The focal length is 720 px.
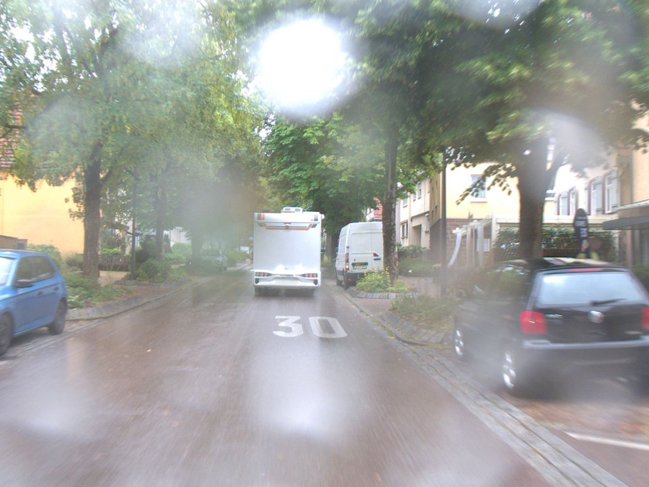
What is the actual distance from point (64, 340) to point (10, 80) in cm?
846

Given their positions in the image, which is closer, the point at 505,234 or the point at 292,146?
the point at 505,234

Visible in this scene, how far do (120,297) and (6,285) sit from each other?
821 centimetres

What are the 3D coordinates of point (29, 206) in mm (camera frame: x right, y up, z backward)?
(-17368, 2055, -41897)

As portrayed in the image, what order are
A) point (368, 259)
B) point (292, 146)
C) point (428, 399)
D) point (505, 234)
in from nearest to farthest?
point (428, 399) < point (505, 234) < point (368, 259) < point (292, 146)

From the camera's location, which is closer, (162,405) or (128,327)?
(162,405)

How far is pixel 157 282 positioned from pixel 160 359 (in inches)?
700

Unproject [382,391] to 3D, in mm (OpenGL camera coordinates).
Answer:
(645, -1559, -7986)

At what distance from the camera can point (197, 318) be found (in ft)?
52.0

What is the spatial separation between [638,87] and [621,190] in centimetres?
1574

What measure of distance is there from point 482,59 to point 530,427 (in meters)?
5.04

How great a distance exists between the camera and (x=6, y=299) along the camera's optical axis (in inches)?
422

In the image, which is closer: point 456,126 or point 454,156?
point 456,126

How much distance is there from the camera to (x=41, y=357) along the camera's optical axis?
32.8 ft

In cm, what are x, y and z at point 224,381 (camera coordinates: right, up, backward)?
(-113, -150, -816)

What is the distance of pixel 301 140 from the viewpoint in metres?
37.1

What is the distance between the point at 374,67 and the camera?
10855 mm

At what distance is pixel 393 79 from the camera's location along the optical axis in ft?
34.9

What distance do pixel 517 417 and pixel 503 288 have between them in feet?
4.26

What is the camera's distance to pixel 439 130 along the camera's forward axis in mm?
11057

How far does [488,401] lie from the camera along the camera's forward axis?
7500 millimetres

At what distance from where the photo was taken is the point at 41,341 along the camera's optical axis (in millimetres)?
11889

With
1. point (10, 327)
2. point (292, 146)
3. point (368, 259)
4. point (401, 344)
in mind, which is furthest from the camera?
point (292, 146)
